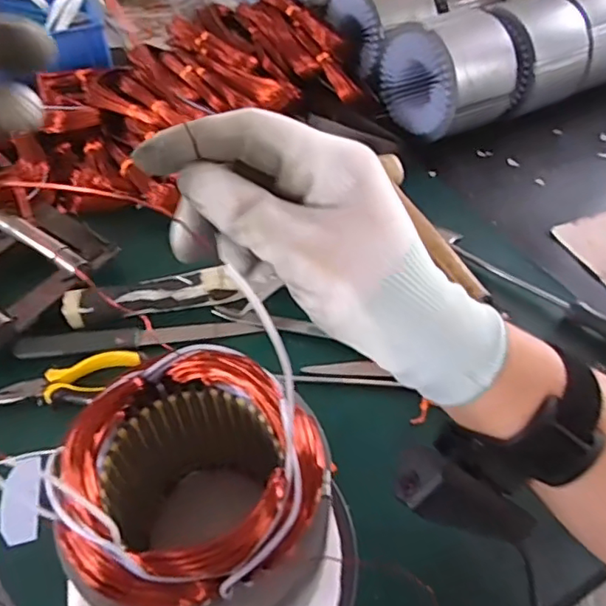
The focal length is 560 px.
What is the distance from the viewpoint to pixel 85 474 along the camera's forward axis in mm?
295

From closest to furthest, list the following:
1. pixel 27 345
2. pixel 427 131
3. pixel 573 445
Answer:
1. pixel 573 445
2. pixel 27 345
3. pixel 427 131

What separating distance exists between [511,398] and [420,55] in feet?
1.925

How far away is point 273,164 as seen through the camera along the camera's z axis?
0.708 feet

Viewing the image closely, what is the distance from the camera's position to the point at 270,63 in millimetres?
753

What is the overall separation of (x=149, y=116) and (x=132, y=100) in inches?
1.33

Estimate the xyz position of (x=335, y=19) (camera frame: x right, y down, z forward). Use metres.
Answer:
(0.049, -0.449, 0.843)

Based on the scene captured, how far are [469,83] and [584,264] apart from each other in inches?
10.26

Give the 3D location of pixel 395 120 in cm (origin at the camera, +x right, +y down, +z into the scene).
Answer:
(13.2, -26.8, 79.5)

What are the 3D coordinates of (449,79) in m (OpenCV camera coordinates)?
(0.181, -0.281, 0.681)

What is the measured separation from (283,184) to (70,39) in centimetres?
79.8

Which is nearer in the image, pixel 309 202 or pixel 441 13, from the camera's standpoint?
pixel 309 202

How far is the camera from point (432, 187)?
2.404 feet

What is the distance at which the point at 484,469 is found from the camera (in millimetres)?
282

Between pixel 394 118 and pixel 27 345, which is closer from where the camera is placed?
pixel 27 345

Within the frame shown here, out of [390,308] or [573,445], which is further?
[573,445]

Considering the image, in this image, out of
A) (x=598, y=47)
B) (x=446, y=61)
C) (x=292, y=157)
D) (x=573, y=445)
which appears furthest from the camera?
(x=598, y=47)

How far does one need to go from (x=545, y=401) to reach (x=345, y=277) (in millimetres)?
109

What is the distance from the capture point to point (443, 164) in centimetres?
76.0

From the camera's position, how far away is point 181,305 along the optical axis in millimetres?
568

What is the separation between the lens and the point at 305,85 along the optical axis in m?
0.777

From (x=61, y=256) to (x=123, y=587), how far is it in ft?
1.223

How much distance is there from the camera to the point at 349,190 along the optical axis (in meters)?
0.215
